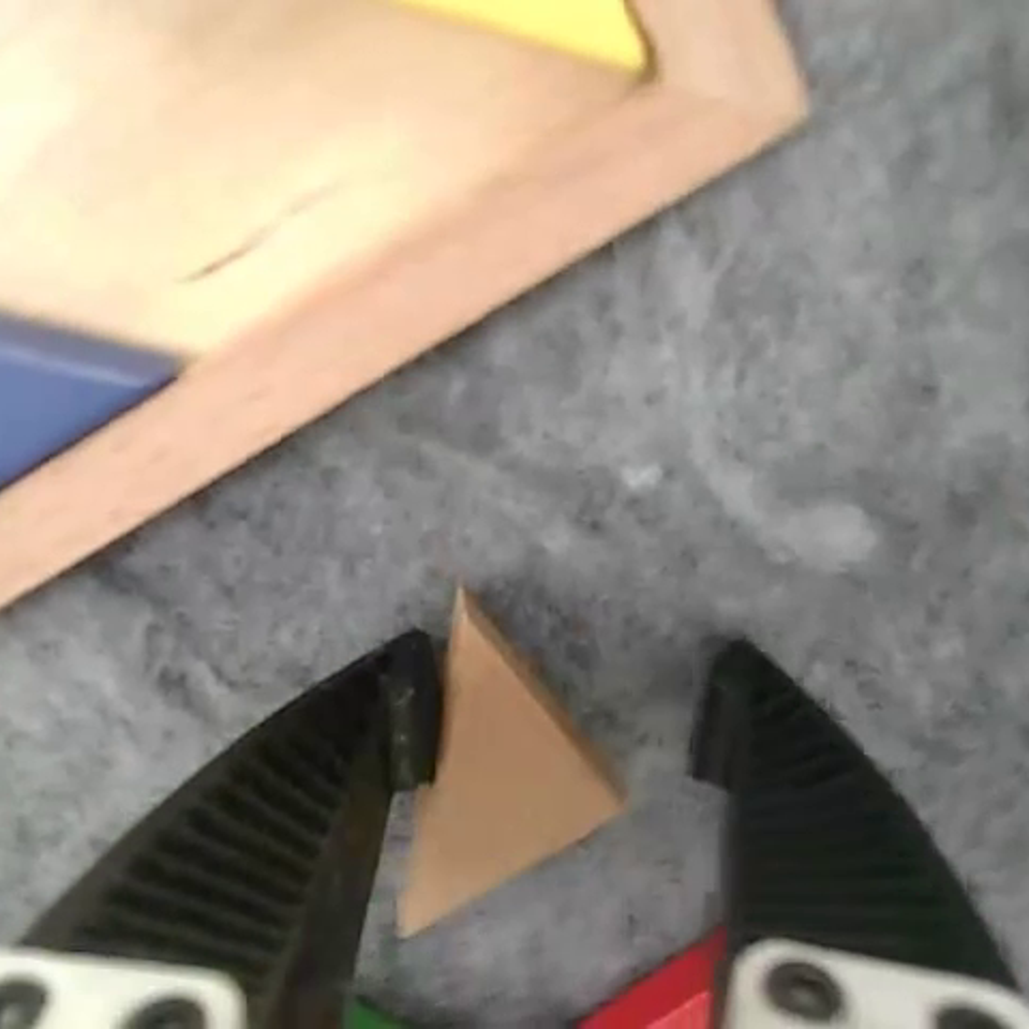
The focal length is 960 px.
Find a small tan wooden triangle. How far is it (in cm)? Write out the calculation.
Location: (522, 787)
Opposite edges: (441, 763), (622, 800)
Size in the image = sqrt((622 - 441)**2 + (800 - 763)**2) = 185 px
True size ~ 2.4 cm
Distance from the camera = focal length * true size / size in the image = 960 * 2.4 / 185 = 12.5 cm
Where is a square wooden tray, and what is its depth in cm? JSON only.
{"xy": [284, 194], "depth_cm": 9.7}
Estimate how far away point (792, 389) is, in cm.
11.1
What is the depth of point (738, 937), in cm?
8.1
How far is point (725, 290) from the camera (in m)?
0.106
